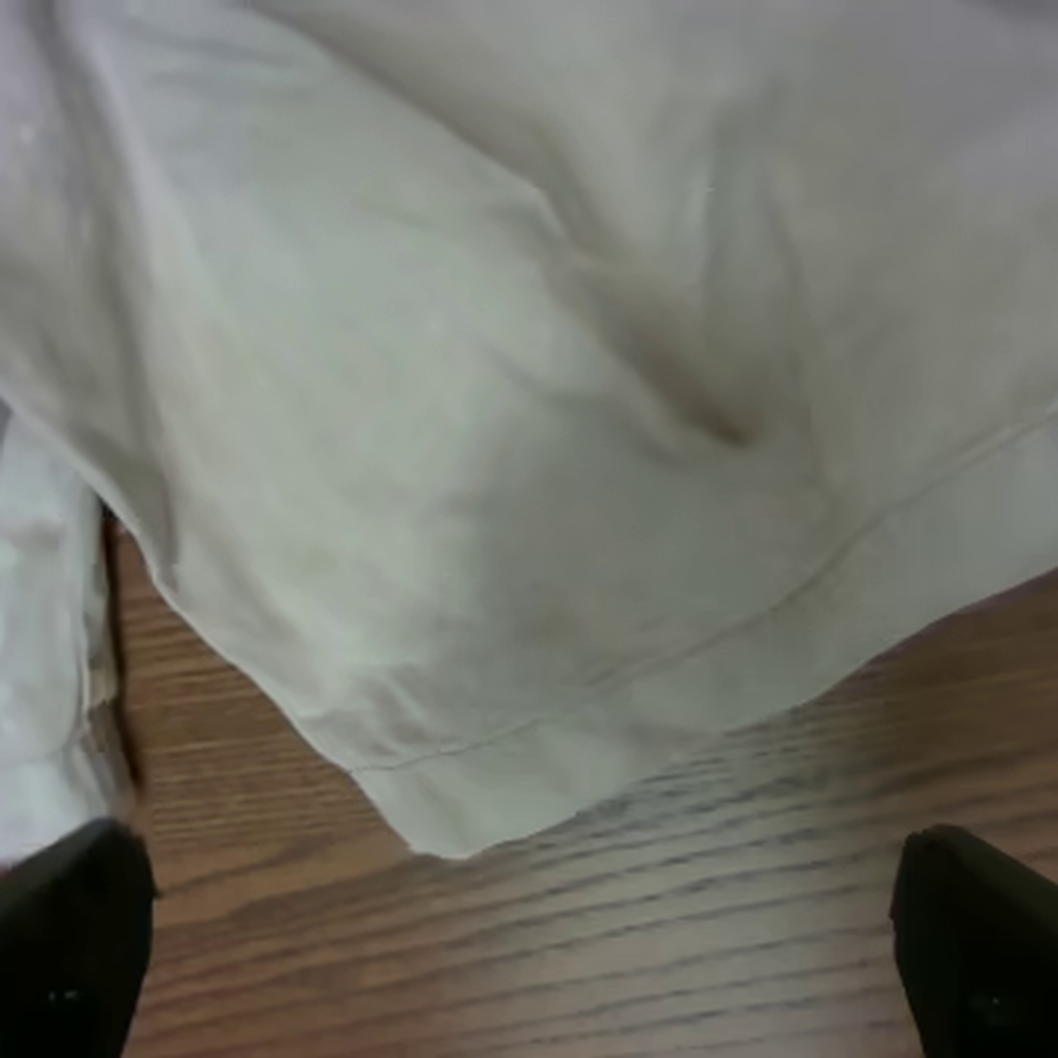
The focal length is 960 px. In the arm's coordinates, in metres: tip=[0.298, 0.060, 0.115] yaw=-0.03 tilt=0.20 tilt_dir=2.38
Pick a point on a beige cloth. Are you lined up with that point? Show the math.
Beige cloth: at (598, 342)
Going straight down, the gripper lands at: (607, 519)
Gap right in the picture ≈ -0.003 m
Gap up in the picture ≈ 0.040 m
Picture right, in the arm's axes = (cos(yaw), sin(yaw)) = (cos(-0.03), sin(-0.03)) = (1.000, -0.030)
Picture up, in the arm's axes = (-sin(yaw), cos(yaw)) = (0.030, 1.000)
Move = gap right × picture right + gap up × picture up = -0.003 × (1.000, -0.030) + 0.040 × (0.030, 1.000) = (-0.002, 0.040) m
Goal = tip + move = (0.298, 0.060) + (-0.002, 0.040) = (0.296, 0.100) m
Distance to move = √((-0.002)² + 0.040²) = 0.040 m
Lined up (within 0.02 m)? 0.040 ≥ 0.02, so no
